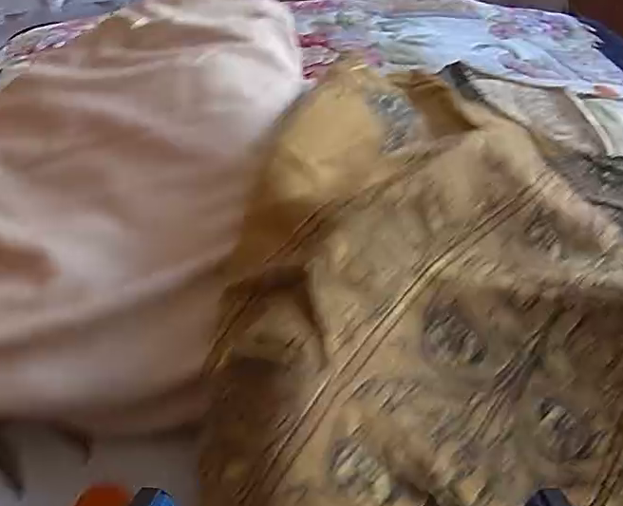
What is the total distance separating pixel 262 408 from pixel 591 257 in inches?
5.87

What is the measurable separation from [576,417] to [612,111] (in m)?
0.259

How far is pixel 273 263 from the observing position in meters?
0.159

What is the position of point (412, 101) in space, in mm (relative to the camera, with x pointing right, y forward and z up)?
(52, 304, 82)

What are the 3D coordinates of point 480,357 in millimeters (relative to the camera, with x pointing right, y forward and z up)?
(51, 169, -31)

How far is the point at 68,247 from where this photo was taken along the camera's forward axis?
17.7 cm

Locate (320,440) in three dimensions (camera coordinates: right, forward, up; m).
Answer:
(0.002, 0.135, -0.044)

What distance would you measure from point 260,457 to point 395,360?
0.165ft

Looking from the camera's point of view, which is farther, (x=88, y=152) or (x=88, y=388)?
(x=88, y=152)

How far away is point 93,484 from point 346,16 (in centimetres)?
120.2

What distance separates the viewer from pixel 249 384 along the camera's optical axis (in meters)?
0.142

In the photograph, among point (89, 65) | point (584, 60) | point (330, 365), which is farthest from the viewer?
point (584, 60)

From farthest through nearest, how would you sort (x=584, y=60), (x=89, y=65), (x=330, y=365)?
(x=584, y=60)
(x=89, y=65)
(x=330, y=365)

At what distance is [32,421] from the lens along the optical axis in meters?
0.164

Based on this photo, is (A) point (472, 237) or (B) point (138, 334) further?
(A) point (472, 237)

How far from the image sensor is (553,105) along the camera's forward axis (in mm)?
339

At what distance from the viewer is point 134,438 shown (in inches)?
6.36

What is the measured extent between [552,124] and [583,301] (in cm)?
17.2

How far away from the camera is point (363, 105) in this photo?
0.792 feet

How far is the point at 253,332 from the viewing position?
149mm

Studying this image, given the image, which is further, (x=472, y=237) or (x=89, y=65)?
(x=89, y=65)

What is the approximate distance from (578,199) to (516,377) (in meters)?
0.105

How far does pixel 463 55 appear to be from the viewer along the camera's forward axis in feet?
3.484
